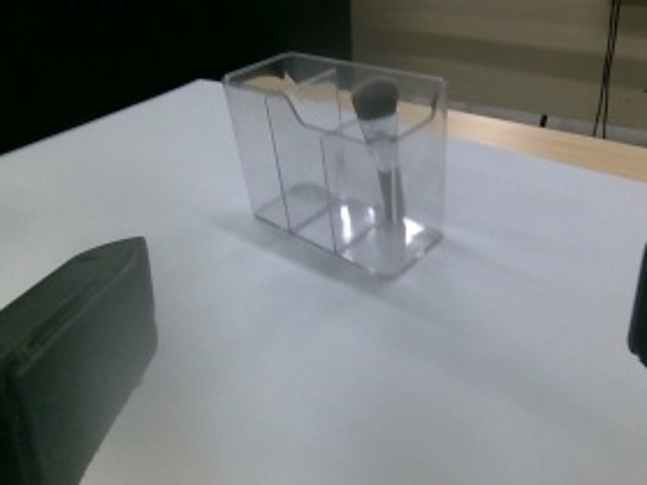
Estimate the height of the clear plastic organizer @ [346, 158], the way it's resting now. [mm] Approx. 116 millimeters
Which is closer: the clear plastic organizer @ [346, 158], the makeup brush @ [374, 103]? The makeup brush
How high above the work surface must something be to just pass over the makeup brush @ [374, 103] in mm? Approx. 118 millimeters
